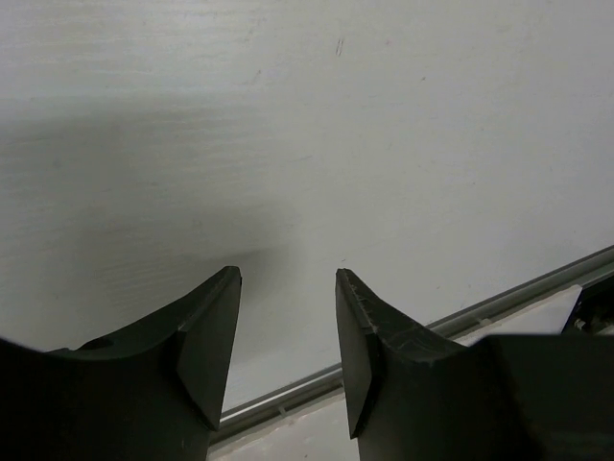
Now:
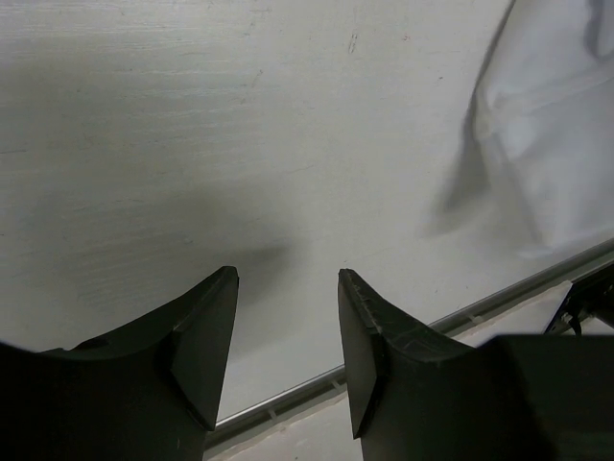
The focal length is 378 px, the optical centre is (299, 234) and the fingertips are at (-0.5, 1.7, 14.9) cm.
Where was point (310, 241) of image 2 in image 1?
[309, 236]
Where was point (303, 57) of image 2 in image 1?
[296, 59]
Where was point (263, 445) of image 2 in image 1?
[272, 436]
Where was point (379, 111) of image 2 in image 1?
[367, 109]
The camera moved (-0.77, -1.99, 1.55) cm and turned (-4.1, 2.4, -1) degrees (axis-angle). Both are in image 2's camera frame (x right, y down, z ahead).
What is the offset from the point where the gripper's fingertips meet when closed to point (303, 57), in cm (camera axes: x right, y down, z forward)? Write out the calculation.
Same point in image 1: (296, 59)
Lens distortion: small
With the camera's turn undone = (296, 59) rotated by (4.1, -2.4, 1) degrees = (283, 25)
Parallax in y = 25 - 57 = -32 px
Pixels from centre = 25 - 234 = -209 px
Depth = (focal length * move down - pixels from centre * move ahead) / parallax = (378 * (-1.99) - (-209) * 1.55) / (-32) = (-752.22 - (-323.95)) / (-32) = -428.27 / (-32) = 13.4 cm
Right of the camera = (x - centre x) * depth / focal length = (303 - 299) * 13.4 / 378 = 0.1 cm
Down from the camera = (y - centre y) * depth / focal length = (57 - 234) * 13.4 / 378 = -6.3 cm
Offset = (right, down, depth) - fingertips = (0.1, -6.3, 13.4) - (-0.5, 1.7, 14.9) = (0.6, -8.0, -1.5) cm
Between the fingers? no
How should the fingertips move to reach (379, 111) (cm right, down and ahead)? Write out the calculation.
Same point in image 1: (367, 109)
Lens distortion: small
With the camera's turn undone = (367, 109) rotated by (4.1, -2.4, 1) degrees = (355, 80)
Parallax in y = 80 - 111 = -31 px
Pixels from centre = 80 - 234 = -154 px
Depth = (focal length * move down - pixels from centre * move ahead) / parallax = (378 * (-1.99) - (-154) * 1.55) / (-31) = (-752.22 - (-238.7)) / (-31) = -513.52 / (-31) = 16.6 cm
Right of the camera = (x - centre x) * depth / focal length = (379 - 299) * 16.6 / 378 = 3.5 cm
Down from the camera = (y - centre y) * depth / focal length = (111 - 234) * 16.6 / 378 = -5.4 cm
Offset = (right, down, depth) - fingertips = (3.5, -5.4, 16.6) - (-0.5, 1.7, 14.9) = (4.0, -7.1, 1.7) cm
Between the fingers? no
